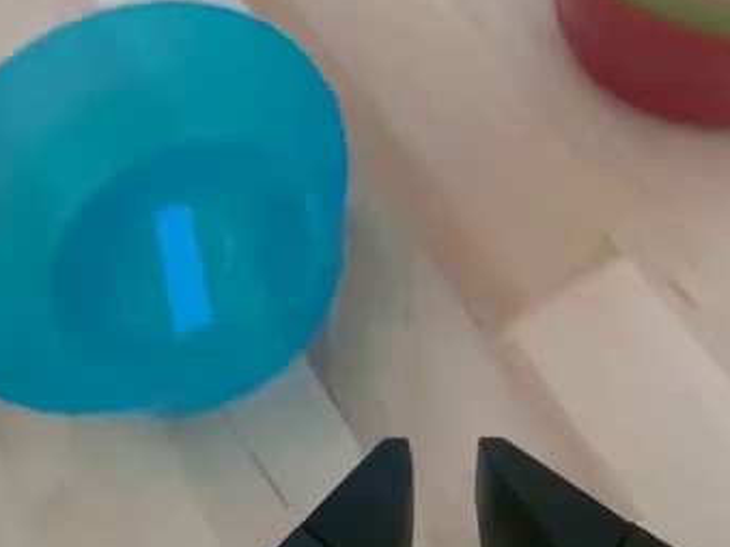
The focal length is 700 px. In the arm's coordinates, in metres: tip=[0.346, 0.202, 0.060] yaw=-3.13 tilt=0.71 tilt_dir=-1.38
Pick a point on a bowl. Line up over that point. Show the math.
Bowl: at (125, 218)
Where the gripper would land: (470, 515)
Offset right in the image ~ -0.109 m
Offset up in the image ~ 0.094 m
Image right, in the arm's axes = (cos(yaw), sin(yaw)) = (cos(-3.13), sin(-3.13)) = (-1.000, -0.012)
Image up, in the arm's axes = (-sin(yaw), cos(yaw)) = (0.012, -1.000)
Move = offset right * image right + offset up * image up = -0.109 * (-1.000, -0.012) + 0.094 * (0.012, -1.000) = (0.110, -0.093) m
Goal = tip + move = (0.346, 0.202) + (0.110, -0.093) = (0.456, 0.109) m
Length of the move = sqrt(0.110**2 + (-0.093)**2) = 0.144 m
Lined up before moving (within 0.02 m)? 0.144 >= 0.02, so no
